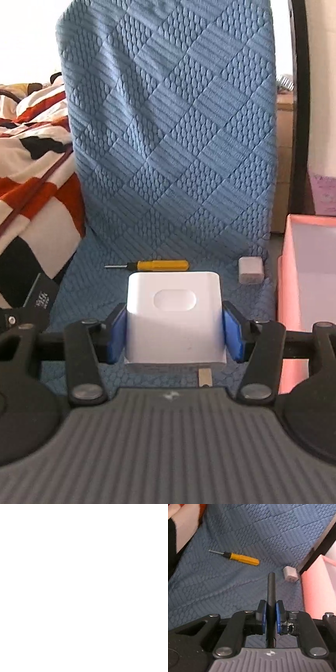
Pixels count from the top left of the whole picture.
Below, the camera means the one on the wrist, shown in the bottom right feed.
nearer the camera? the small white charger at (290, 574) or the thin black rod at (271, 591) The thin black rod is closer to the camera.
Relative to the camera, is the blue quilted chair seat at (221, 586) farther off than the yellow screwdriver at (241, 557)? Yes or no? No.
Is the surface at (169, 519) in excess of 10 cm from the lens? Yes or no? Yes.
